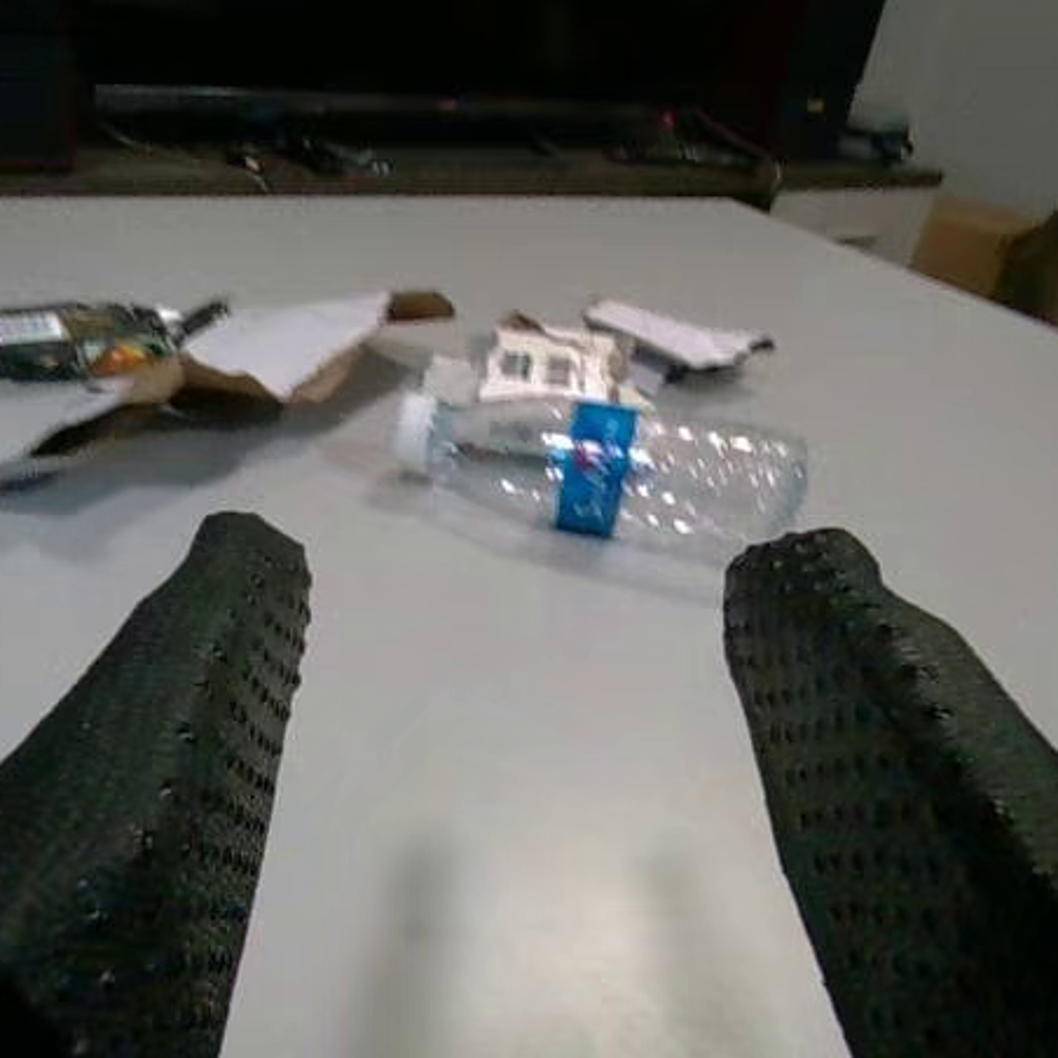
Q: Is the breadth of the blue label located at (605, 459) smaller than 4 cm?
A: Yes
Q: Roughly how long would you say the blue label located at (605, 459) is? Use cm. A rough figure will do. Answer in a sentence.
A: That's around 5 cm.
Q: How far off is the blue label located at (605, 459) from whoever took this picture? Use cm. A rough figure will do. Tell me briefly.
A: 34 cm or so.
